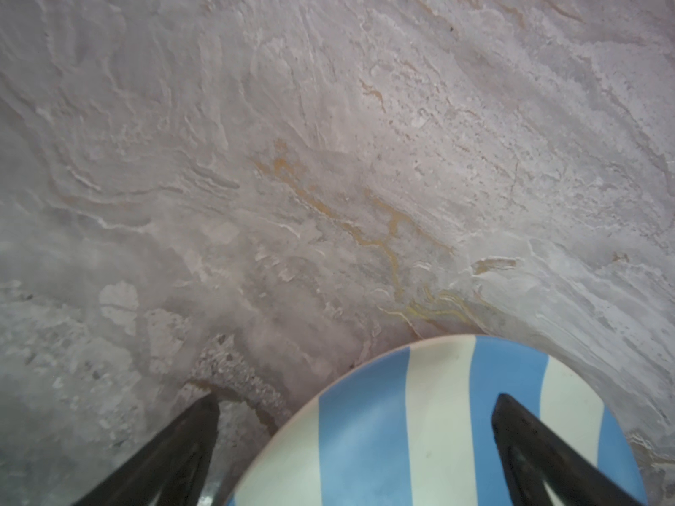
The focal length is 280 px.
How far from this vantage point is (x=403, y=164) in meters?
0.121

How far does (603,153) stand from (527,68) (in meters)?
0.060

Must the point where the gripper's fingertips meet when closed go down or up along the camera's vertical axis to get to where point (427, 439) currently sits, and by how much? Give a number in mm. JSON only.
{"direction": "down", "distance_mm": 22}

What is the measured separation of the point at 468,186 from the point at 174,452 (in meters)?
0.136

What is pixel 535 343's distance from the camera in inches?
5.14

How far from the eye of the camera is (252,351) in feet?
0.354

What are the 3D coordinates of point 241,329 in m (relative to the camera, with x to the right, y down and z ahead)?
(-0.035, 0.026, 0.107)

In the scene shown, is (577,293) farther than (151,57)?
Yes

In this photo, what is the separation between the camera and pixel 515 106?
0.133 m

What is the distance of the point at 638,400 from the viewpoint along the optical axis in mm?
141

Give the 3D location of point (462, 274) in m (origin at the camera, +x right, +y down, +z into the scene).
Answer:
(0.057, 0.009, 0.125)

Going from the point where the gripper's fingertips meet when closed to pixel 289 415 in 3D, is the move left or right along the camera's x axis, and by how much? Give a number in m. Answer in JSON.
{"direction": "left", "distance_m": 0.023}

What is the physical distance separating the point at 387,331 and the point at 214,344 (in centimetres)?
6.6

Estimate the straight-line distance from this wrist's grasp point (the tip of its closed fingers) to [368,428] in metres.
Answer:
0.020

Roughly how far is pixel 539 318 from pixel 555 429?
0.046 m

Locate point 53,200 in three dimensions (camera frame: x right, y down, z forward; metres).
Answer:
(-0.092, -0.016, 0.099)

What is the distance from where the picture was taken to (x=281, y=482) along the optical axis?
100 millimetres

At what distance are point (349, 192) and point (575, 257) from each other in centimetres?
12.0

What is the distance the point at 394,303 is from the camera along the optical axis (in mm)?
118

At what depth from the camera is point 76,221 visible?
0.099 metres

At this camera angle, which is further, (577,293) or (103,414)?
(577,293)

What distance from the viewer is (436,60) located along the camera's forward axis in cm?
12.5

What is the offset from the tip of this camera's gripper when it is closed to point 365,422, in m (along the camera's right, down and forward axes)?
(0.005, 0.010, 0.013)

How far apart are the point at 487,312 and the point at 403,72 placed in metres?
0.108
